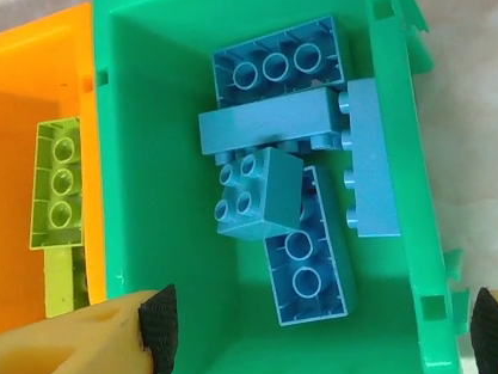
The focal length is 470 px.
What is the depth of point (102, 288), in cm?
17.4
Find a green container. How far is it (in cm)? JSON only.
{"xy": [380, 361], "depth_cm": 18.5}
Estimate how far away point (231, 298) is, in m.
0.23
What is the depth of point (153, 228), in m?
0.18
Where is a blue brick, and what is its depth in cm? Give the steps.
Position in the image: (308, 259)
Endpoints: (266, 252), (344, 238)
Span in the image = sqrt((344 - 266)^2 + (252 - 238)^2) = 79 px
True span ≈ 3.5 cm
Depth = focal length * true span / span in the image = 470 * 3.5 / 79 = 20.8 cm
